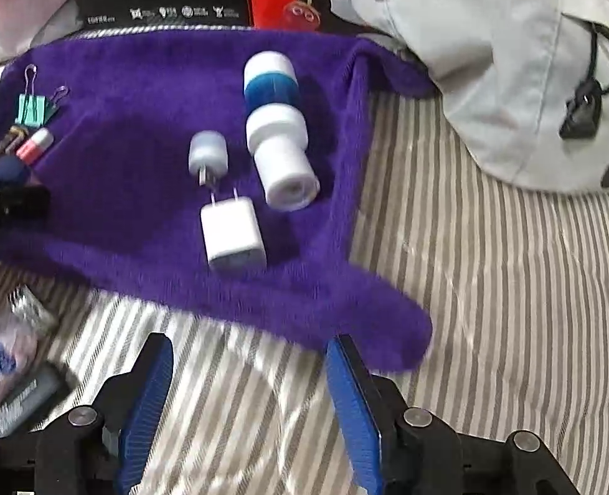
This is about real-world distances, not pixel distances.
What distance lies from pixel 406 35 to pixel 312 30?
0.454ft

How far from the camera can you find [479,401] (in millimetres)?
166

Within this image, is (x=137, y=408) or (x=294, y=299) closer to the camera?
(x=137, y=408)

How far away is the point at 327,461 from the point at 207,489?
56 mm

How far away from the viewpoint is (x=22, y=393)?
0.494 feet

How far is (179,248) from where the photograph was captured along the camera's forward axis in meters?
0.20

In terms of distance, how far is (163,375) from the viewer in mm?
96

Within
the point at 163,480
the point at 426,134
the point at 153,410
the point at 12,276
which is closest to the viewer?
the point at 153,410

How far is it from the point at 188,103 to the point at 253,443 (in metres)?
0.23

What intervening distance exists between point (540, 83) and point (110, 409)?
226 mm

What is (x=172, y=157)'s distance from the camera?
23.5 cm

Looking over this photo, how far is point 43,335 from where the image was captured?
17.7 centimetres

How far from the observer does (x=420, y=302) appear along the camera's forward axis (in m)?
0.19

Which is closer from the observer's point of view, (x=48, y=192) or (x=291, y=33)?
(x=48, y=192)

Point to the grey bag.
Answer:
[553, 27]

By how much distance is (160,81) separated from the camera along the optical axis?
27.8cm

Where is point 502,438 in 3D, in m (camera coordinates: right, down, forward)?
(0.102, 0.093, 0.155)

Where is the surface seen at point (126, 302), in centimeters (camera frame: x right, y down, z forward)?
(-9.5, 3.0, 19.0)
